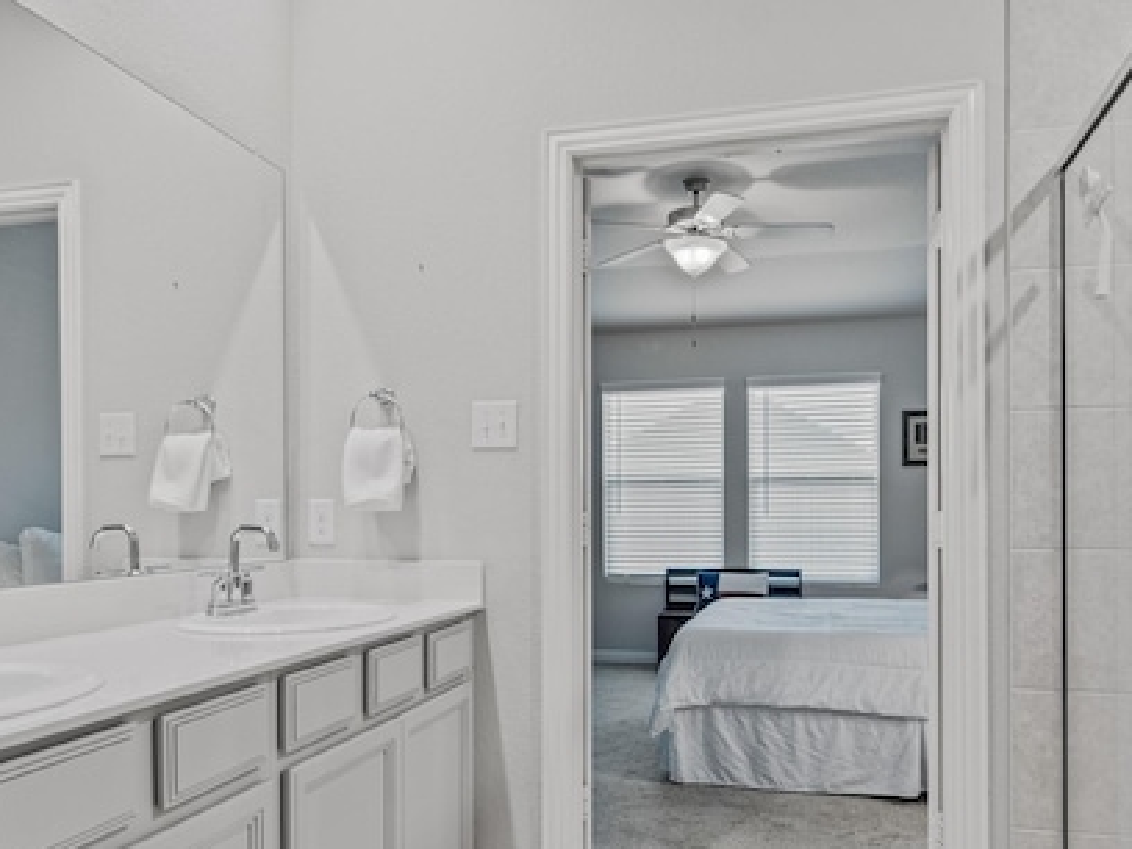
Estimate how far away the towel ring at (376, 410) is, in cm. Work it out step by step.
Edge pixels: (349, 418), (404, 418)
Physical size ≈ 14.2 cm
Size in the image = 404 - 349 = 55 px
Focal length ≈ 980 px
Depth = focal length * physical size / size in the image = 980 * 14.2 / 55 = 253.0 cm
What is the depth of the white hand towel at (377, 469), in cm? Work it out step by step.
Edge pixels: (377, 426), (377, 511)
Physical size ≈ 21.3 cm
Size in the image = 511 - 426 = 85 px
Depth = focal length * physical size / size in the image = 980 * 21.3 / 85 = 245.6 cm
